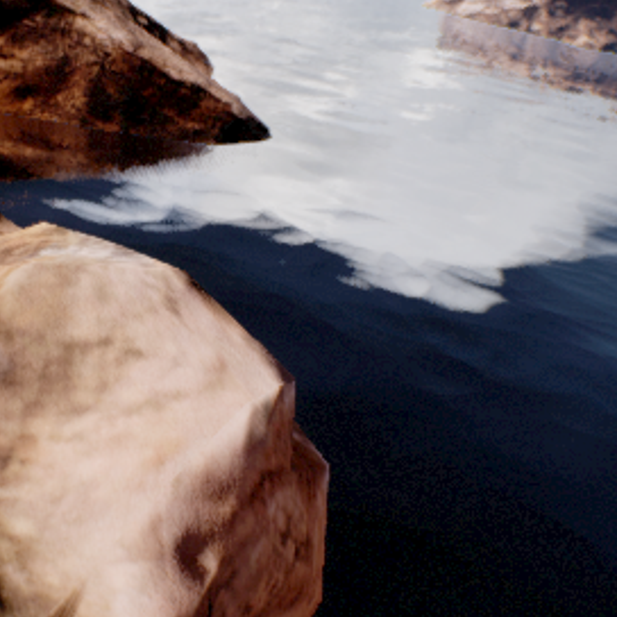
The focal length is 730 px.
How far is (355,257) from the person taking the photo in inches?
1171

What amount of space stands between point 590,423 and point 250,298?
1049cm

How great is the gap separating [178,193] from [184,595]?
88.8 ft

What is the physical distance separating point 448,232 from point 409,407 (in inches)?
615

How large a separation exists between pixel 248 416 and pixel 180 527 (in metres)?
1.09

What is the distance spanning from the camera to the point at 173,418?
566 centimetres

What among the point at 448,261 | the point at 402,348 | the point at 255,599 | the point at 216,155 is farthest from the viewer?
the point at 216,155

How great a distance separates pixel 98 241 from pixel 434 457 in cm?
1427

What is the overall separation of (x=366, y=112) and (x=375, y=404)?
124 feet

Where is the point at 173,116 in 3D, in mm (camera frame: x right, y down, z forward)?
(-7146, -10121, 37115)

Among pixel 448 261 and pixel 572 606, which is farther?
pixel 448 261

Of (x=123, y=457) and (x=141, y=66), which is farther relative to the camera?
(x=141, y=66)

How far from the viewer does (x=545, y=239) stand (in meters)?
38.2

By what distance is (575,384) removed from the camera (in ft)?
83.7

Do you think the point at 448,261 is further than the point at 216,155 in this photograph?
No

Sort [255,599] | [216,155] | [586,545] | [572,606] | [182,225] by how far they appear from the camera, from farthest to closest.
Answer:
[216,155]
[182,225]
[586,545]
[572,606]
[255,599]

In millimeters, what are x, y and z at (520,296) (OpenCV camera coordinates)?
(7839, -593, 30838)

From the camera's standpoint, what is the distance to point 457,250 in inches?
1315

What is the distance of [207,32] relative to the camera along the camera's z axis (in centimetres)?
7034

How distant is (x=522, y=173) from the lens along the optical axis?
162ft

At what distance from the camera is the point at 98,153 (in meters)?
32.3

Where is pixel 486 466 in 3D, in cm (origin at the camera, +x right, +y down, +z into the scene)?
(422, 391, 2004)

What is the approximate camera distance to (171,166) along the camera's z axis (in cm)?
3341
